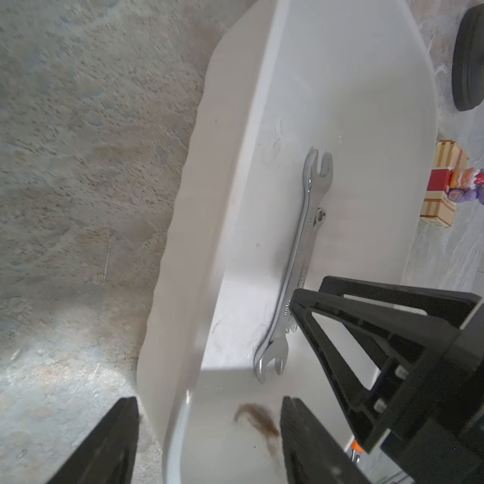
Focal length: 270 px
Q1. Is the large chrome wrench located at (317, 177) leftward or rightward of the gripper? Tell me briefly.
A1. My answer: right.

Q2. Does pointing the jaws straight at the large chrome wrench located at (317, 177) require an upward or a downward shift in the gripper camera image? Tell me briefly.
A2. Should be up.

Q3. What advance is still needed to bring the fingertips level with the large chrome wrench located at (317, 177)? [cm] Tell me briefly.
A3. Approx. 13.5 centimeters.

